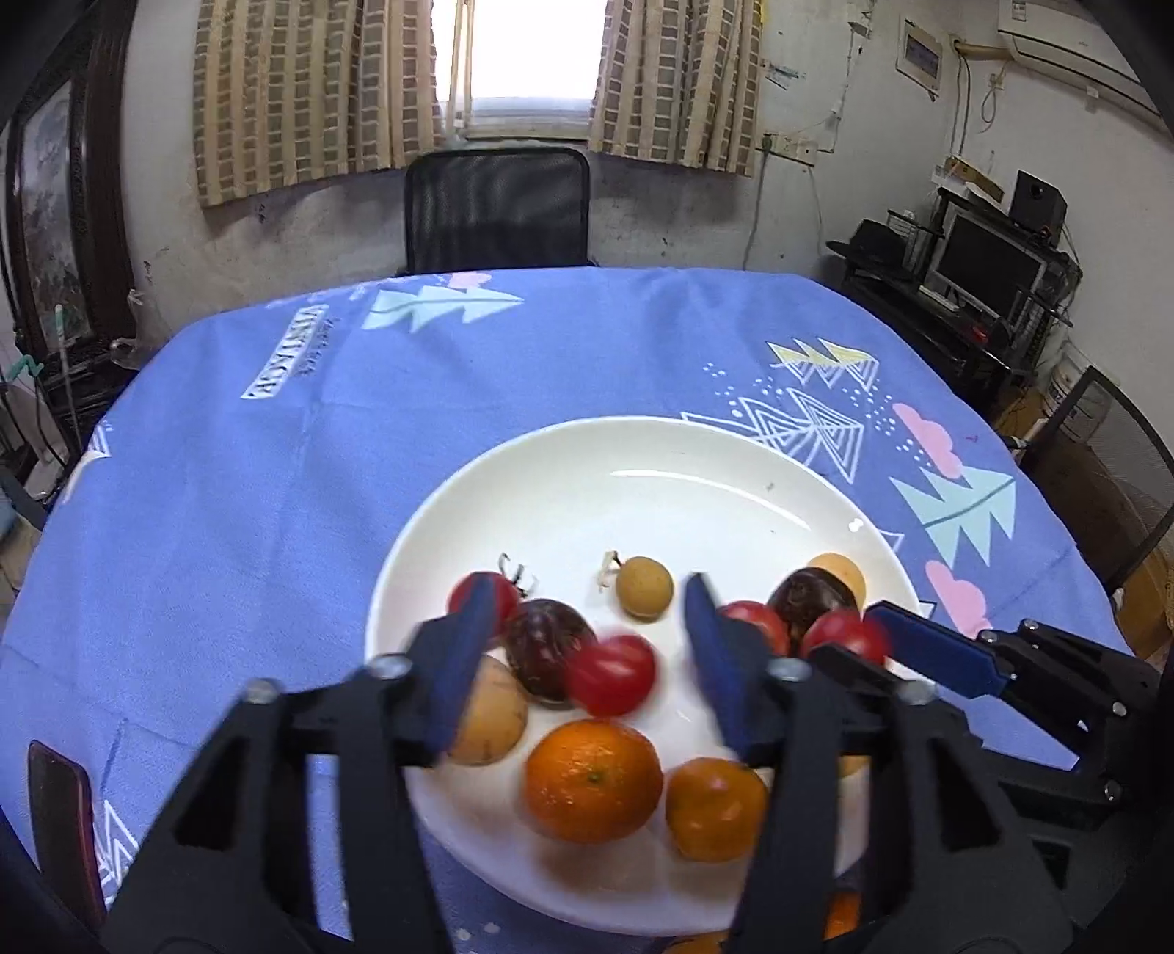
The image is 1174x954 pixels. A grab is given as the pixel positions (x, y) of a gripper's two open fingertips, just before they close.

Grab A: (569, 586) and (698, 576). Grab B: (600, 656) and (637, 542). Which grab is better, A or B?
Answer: A

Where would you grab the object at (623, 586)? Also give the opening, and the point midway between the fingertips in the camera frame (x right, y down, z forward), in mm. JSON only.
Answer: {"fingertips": [[589, 583], [687, 618]], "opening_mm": 49, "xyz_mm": [24, 63, 202]}

